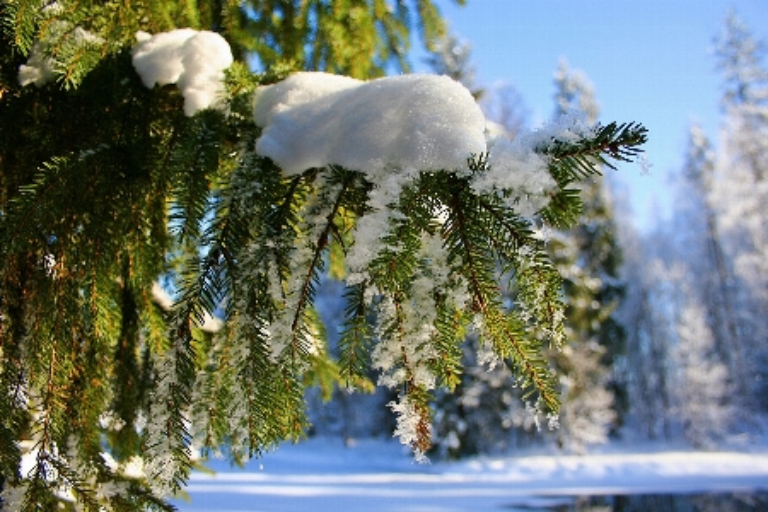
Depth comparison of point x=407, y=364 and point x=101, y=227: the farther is point x=101, y=227.
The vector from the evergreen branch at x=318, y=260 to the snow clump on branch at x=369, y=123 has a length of 13.1cm.
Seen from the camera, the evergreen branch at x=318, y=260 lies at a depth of 61.5cm.
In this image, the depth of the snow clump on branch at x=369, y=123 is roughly 61.2cm.
